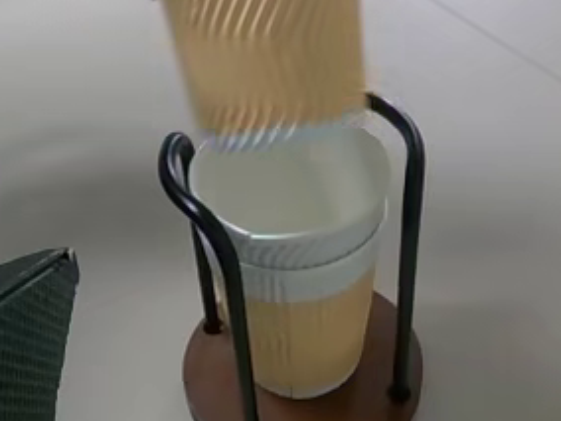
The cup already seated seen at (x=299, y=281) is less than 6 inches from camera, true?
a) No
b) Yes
a
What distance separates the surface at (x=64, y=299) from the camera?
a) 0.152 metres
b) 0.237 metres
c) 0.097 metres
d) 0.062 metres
c
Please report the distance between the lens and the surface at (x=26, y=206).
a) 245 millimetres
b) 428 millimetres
b
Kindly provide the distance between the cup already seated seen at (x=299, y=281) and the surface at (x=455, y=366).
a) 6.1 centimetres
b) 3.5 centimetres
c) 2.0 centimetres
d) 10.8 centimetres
d
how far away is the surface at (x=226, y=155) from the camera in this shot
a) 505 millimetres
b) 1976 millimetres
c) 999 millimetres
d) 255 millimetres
d
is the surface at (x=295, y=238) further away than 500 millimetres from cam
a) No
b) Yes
a
